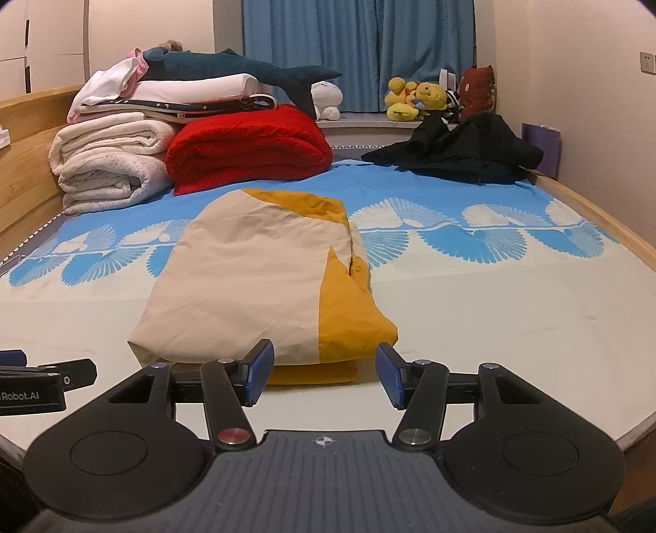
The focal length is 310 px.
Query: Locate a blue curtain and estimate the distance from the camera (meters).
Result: 356,49, 1.68 meters
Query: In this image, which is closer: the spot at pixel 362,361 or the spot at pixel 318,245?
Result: spot at pixel 362,361
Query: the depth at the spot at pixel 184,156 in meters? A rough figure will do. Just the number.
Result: 0.90
